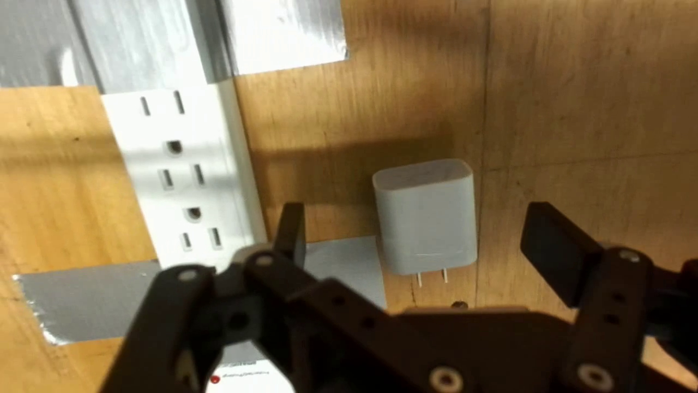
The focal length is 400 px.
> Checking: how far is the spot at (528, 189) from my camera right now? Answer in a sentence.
Relative to the camera, the spot at (528, 189) sits at a depth of 19.4 centimetres.
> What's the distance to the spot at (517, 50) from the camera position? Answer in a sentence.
The distance from the camera to the spot at (517, 50) is 16.9 centimetres.
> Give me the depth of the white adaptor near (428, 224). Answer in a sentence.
The white adaptor near (428, 224) lies at roughly 16.9 centimetres from the camera.
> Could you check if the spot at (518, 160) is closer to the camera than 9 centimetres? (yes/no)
No.
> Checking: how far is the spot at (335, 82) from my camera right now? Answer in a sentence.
From where the picture was taken, the spot at (335, 82) is about 17.2 centimetres away.
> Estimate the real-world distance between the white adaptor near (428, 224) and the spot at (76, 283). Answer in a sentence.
A string stretched from the white adaptor near (428, 224) to the spot at (76, 283) would measure 18.2 centimetres.
